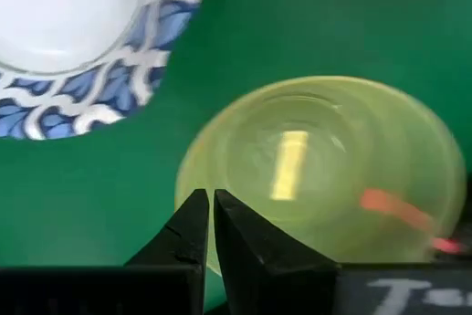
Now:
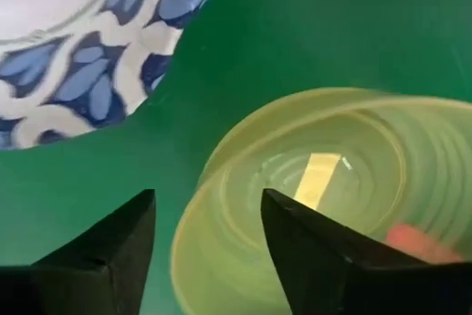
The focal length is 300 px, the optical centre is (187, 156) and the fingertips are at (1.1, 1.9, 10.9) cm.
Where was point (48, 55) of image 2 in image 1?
[92, 76]
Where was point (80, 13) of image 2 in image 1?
[111, 48]
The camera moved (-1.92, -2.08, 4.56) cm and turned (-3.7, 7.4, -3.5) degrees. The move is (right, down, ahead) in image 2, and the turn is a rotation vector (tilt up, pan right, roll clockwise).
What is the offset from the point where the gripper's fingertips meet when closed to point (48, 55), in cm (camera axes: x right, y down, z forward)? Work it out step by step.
Same point in image 1: (92, 76)
Lens distortion: small
With the camera's turn undone = (92, 76) rotated by (3.7, -7.4, 3.5) degrees = (51, 43)
Disparity in y = 43 - 55 = -12 px
Pixels from centre = 43 - 156 = -113 px
Depth = (focal length · move down - pixels from centre · move ahead) / disparity = (300 · (-2.08) - (-113) · 4.56) / (-12) = (-624 - (-515.28)) / (-12) = -108.72 / (-12) = 9.1 cm
Right of the camera = (x - centre x) · depth / focal length = (48 - 187) · 9.1 / 300 = -4.2 cm
Down from the camera = (y - centre y) · depth / focal length = (55 - 156) · 9.1 / 300 = -3.1 cm
Offset = (right, down, depth) - fingertips = (-4.2, -3.1, 9.1) - (1.1, 1.9, 10.9) = (-5.3, -5.0, -1.8) cm
Is that point where the fingertips would close? no
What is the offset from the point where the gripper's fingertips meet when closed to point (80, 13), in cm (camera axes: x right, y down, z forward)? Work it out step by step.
Same point in image 1: (111, 48)
Lens distortion: small
With the camera's turn undone = (111, 48) rotated by (3.7, -7.4, 3.5) degrees = (73, 14)
Disparity in x = 73 - 80 = -7 px, too small to triangulate
Depth ≈ 9.7 cm
Right of the camera = (x - centre x) · depth / focal length = (80 - 187) · 9.7 / 300 = -3.5 cm
Down from the camera = (y - centre y) · depth / focal length = (13 - 156) · 9.7 / 300 = -4.6 cm
Offset = (right, down, depth) - fingertips = (-3.5, -4.6, 9.7) - (1.1, 1.9, 10.9) = (-4.6, -6.5, -1.2) cm
Is that point where the fingertips would close? no
